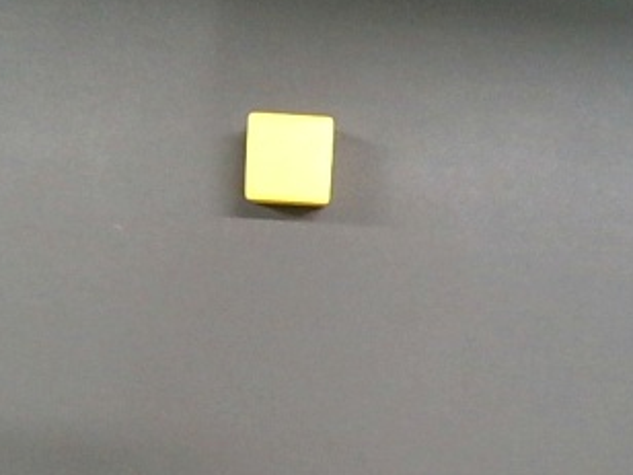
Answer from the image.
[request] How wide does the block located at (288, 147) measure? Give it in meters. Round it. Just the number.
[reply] 0.05
